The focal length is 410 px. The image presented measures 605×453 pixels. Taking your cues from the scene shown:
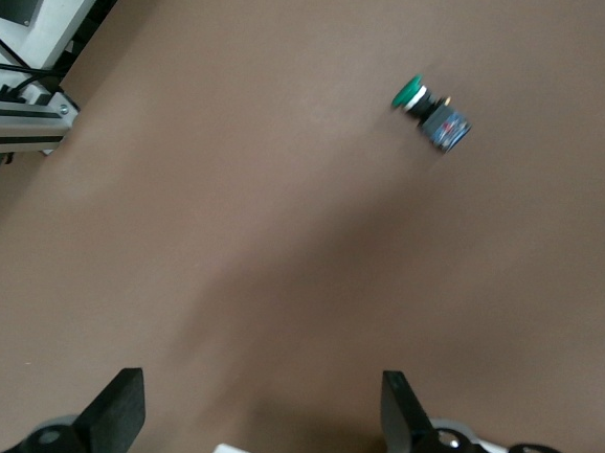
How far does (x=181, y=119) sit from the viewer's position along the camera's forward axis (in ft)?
1.567

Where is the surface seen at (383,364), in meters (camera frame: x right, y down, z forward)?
(0.103, 0.176, 0.514)

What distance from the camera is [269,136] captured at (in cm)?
46.9

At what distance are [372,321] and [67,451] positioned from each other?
0.434 meters

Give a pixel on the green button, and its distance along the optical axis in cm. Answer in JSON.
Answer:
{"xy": [433, 111], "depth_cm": 41.8}

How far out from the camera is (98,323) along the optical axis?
555 mm

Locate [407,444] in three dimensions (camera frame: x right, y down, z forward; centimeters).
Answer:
(3.0, 6.2, 11.5)

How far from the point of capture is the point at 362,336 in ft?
1.672

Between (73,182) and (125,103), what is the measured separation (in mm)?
127

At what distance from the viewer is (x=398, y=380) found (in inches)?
5.34

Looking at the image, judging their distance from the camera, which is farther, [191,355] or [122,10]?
[191,355]

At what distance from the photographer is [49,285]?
55.2 centimetres

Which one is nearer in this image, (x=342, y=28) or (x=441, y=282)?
(x=342, y=28)

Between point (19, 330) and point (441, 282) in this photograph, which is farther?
point (19, 330)

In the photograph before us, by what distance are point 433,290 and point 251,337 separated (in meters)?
0.239

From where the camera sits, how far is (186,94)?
18.53 inches

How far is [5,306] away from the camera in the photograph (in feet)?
1.870

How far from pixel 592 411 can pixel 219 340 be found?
1.550 feet
